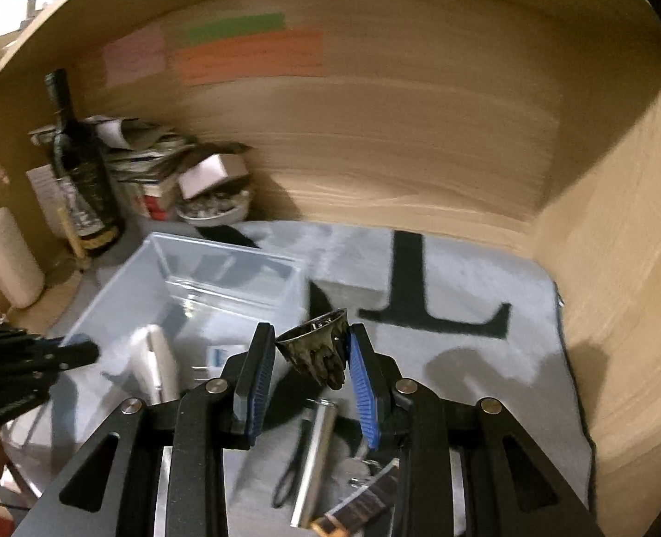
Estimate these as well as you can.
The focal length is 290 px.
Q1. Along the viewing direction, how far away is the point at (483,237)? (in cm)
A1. Approx. 38cm.

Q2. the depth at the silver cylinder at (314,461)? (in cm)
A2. Approx. 16cm.

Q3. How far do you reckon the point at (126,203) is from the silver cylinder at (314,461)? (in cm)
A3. Approx. 39cm.

